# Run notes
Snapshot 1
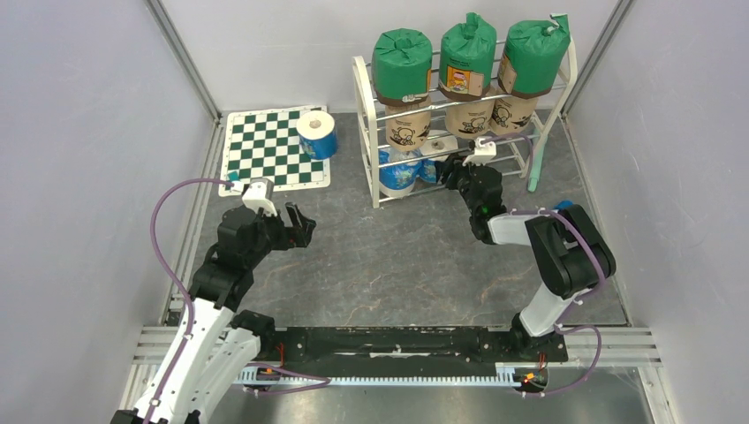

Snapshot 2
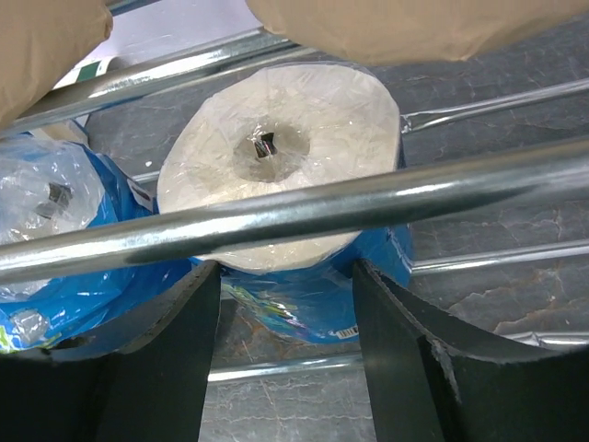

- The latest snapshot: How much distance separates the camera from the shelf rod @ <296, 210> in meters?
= 0.075
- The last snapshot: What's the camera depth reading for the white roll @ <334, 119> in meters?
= 0.156
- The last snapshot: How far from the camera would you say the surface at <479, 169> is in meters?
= 0.068
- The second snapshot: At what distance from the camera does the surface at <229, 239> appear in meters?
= 0.079
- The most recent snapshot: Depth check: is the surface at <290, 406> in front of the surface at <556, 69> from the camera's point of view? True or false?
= true
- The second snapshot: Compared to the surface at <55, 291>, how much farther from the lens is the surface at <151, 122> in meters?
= 0.283
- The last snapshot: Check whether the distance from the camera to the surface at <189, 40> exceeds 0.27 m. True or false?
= true
